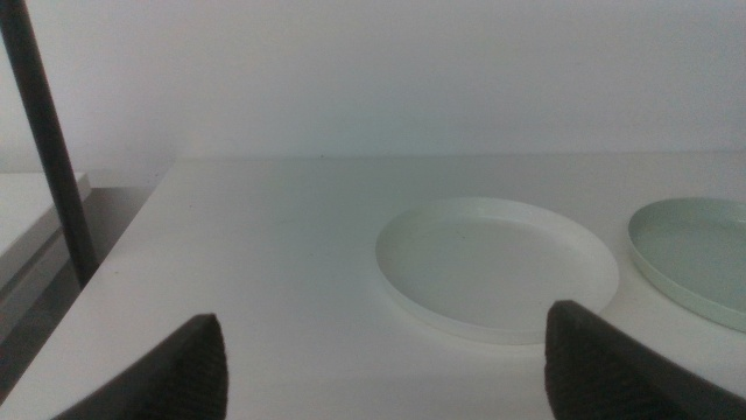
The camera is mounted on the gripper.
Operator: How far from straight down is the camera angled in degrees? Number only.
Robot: 62
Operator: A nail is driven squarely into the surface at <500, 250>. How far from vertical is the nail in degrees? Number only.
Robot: 0
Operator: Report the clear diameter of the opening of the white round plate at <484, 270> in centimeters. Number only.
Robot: 17.3
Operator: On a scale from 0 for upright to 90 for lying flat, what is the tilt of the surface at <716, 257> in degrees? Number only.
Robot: 89
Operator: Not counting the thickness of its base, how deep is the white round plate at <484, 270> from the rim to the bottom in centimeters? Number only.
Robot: 1.5
